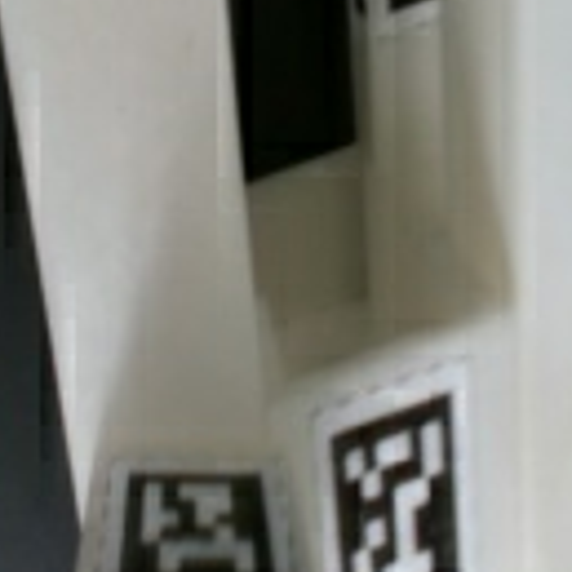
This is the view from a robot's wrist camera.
<question>What's the depth to the chair at <254, 481>?
Options: 0.027 meters | 0.101 meters | 0.042 meters | 0.065 meters</question>
<answer>0.101 meters</answer>
<question>Let me know the depth of pixel <33, 148>.
Options: 0.428 meters | 0.101 meters | 0.208 meters</question>
<answer>0.101 meters</answer>
<question>Is distance camera to pixel <121, 401> smaller than 0.2 meters?
Options: Yes | No</question>
<answer>Yes</answer>
